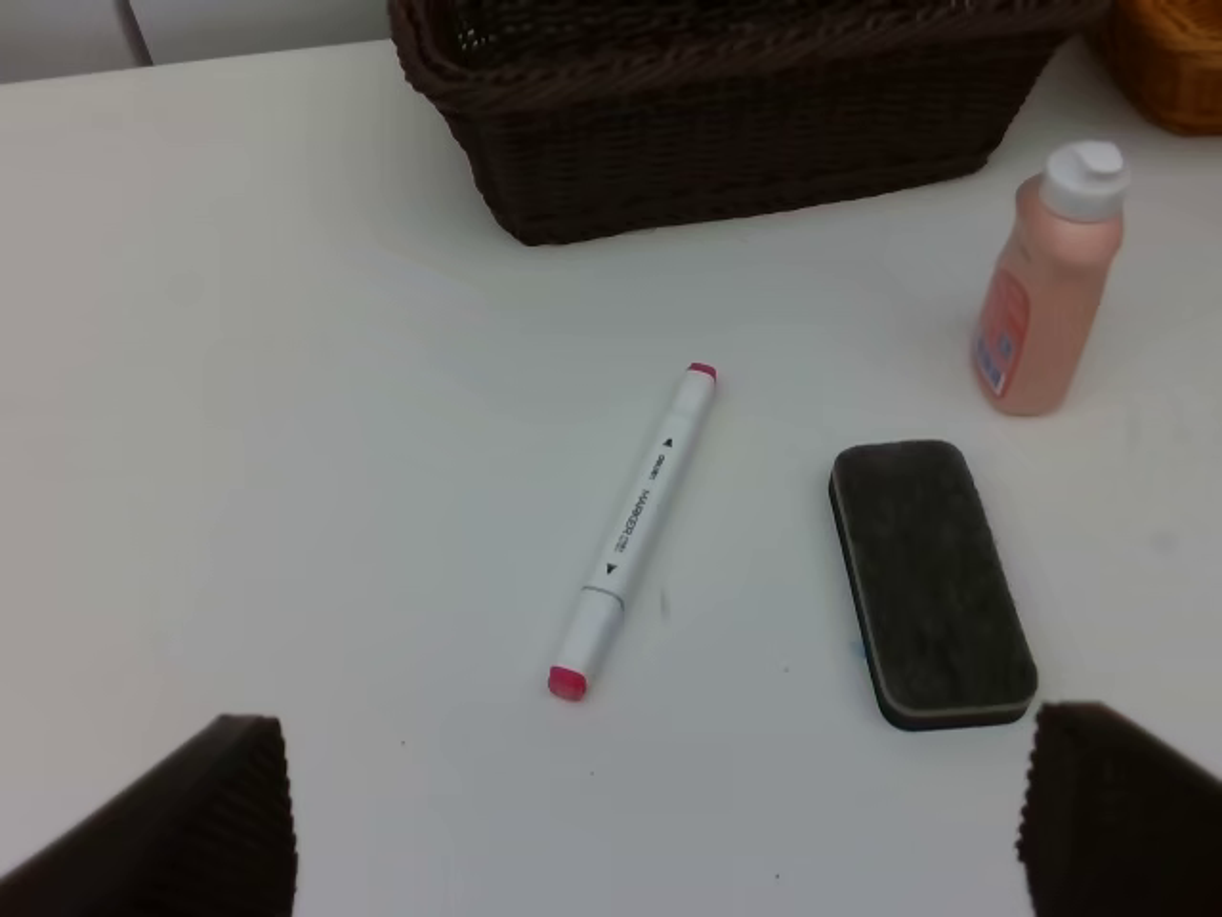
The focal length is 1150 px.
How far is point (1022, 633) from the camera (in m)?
0.410
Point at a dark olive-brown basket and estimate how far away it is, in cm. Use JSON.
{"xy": [726, 115], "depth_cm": 49.9}
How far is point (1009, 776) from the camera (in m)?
0.398
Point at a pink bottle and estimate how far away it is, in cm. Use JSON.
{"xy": [1041, 287], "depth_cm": 43.1}
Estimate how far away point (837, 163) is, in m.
0.541
